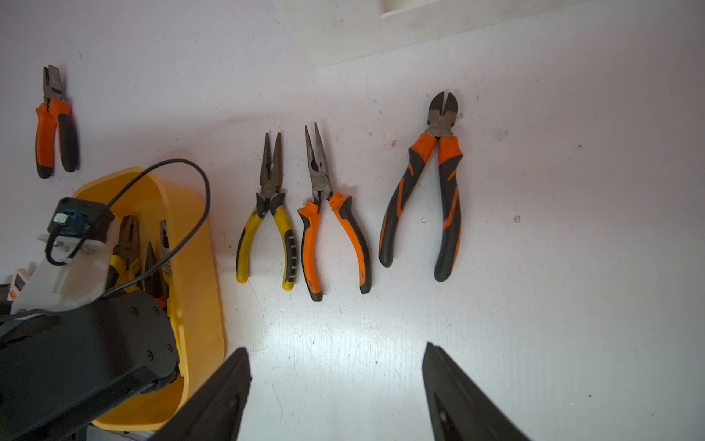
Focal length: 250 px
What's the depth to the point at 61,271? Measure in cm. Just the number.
19.6
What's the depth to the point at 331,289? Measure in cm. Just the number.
26.4
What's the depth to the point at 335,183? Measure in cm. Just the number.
26.7
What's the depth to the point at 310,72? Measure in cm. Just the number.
28.1
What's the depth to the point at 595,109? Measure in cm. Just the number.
20.9
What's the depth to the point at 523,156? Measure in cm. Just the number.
22.1
